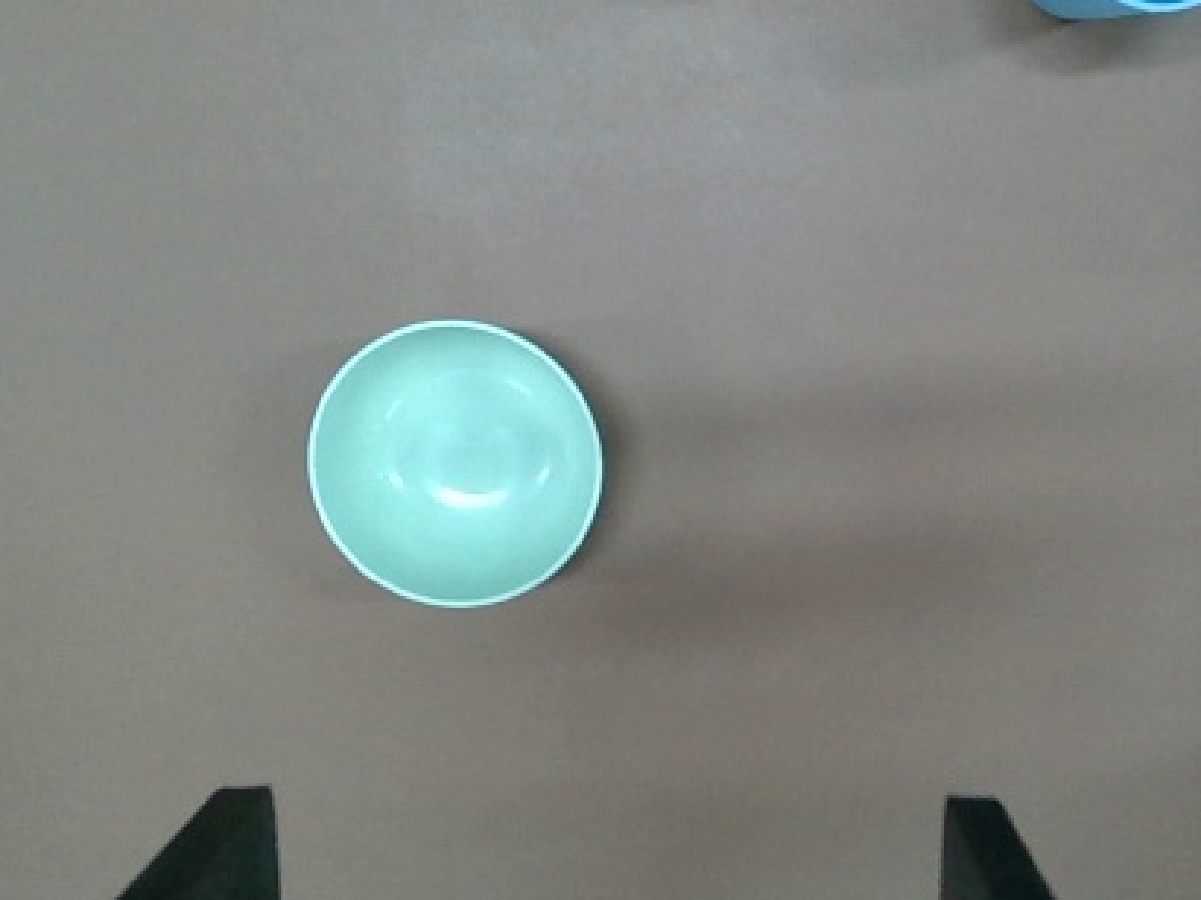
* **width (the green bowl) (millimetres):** 137
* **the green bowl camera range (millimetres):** 567
